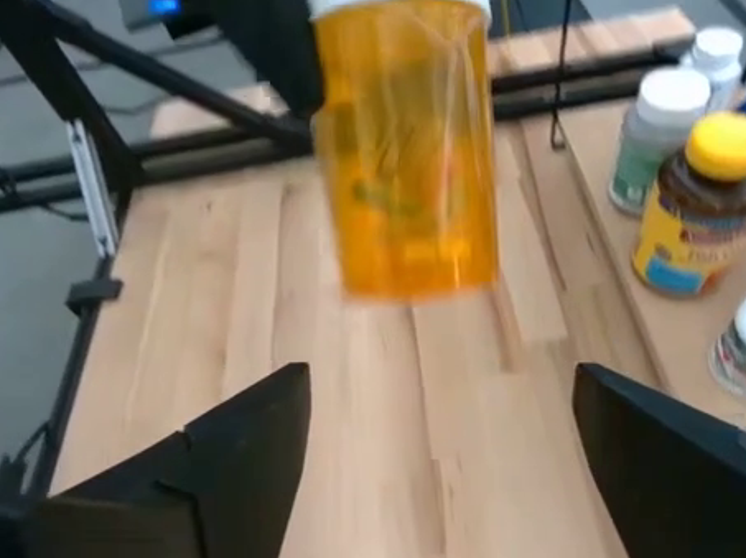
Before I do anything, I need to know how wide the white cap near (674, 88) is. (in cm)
Approximately 5.0 cm
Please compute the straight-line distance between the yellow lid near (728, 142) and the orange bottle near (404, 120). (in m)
Approximately 0.321 m
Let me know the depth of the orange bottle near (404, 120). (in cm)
Approximately 10.8 cm
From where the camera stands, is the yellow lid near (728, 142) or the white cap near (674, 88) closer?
The yellow lid
